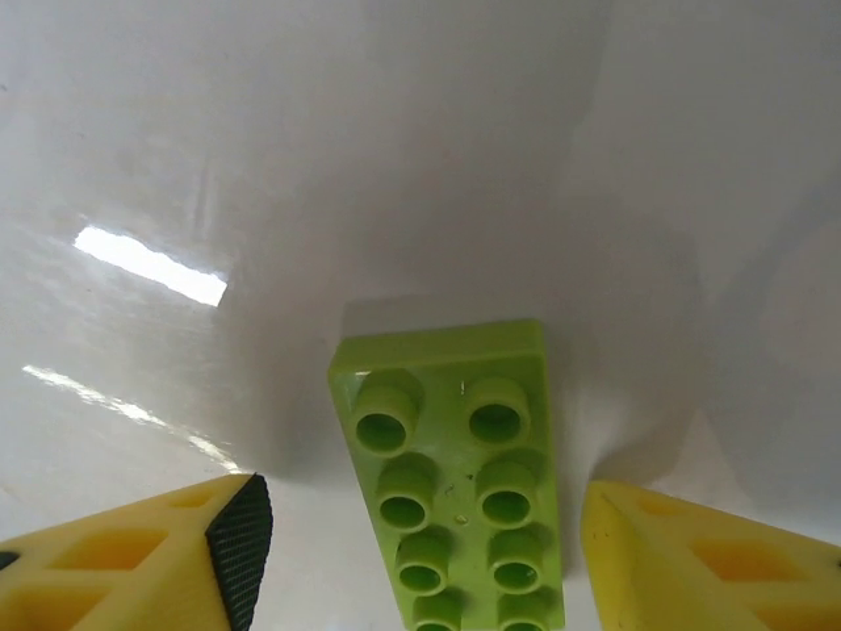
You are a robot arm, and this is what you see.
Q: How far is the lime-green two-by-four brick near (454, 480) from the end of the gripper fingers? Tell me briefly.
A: Measured from the fingertips, the lime-green two-by-four brick near (454, 480) is 14 mm away.
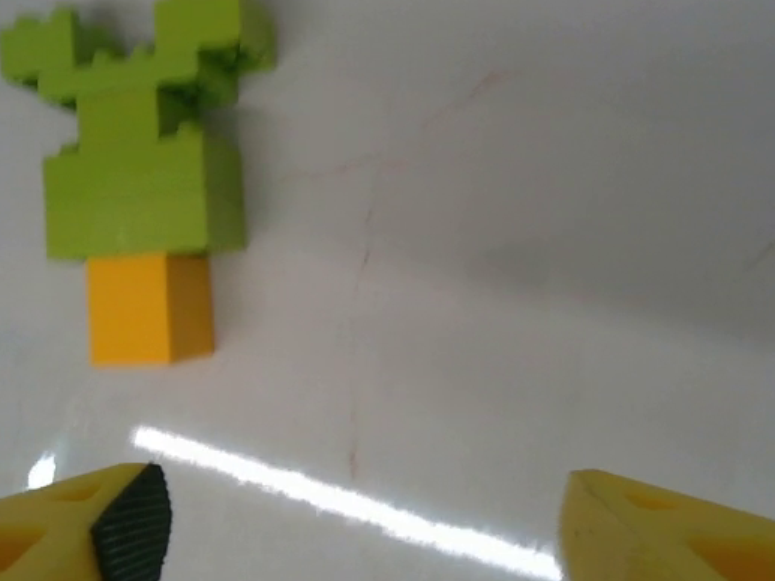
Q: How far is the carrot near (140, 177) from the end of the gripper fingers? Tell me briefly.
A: Measured from the fingertips, the carrot near (140, 177) is 141 mm away.
